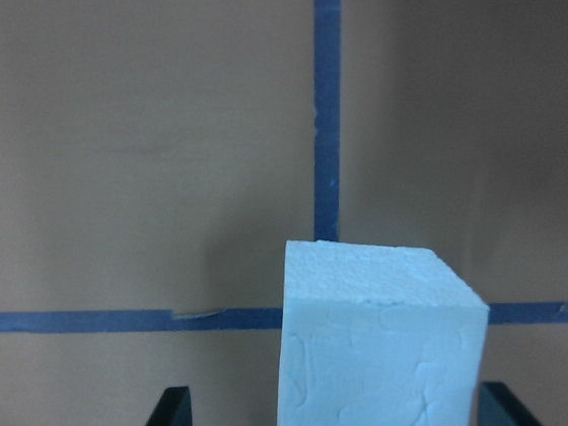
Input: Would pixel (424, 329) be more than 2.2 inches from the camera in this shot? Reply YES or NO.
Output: YES
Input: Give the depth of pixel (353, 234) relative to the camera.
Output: around 7.4 inches
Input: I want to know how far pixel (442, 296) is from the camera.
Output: around 5.4 inches
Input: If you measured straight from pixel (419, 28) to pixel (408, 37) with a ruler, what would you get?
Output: around 0.2 inches
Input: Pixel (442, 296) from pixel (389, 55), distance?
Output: around 3.5 inches
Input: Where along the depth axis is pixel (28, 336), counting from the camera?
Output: around 7.7 inches
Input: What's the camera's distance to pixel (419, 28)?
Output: around 6.7 inches
